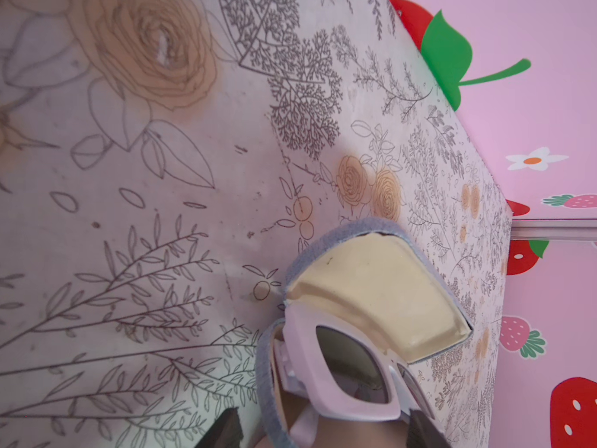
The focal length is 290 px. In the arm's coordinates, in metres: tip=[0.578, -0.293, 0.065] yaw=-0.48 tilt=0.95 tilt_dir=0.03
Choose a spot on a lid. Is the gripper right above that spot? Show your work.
Lid: at (369, 282)
Where the gripper would land: (251, 376)
Offset right in the picture: about 0.044 m
Offset up in the picture: about 0.035 m
Picture right, in the arm's axes = (cos(yaw), sin(yaw)) = (cos(-0.48), sin(-0.48)) = (0.887, -0.462)
Picture up, in the arm's axes = (-sin(yaw), cos(yaw)) = (0.462, 0.887)
Move = offset right * picture right + offset up * picture up = 0.044 * (0.887, -0.462) + 0.035 * (0.462, 0.887) = (0.055, 0.011) m
New position = tip + move = (0.578, -0.293) + (0.055, 0.011) = (0.633, -0.282) m
Length of the move = sqrt(0.055^2 + 0.011^2) = 0.056 m
Lined up (within 0.02 m)? 0.056 >= 0.02, so no
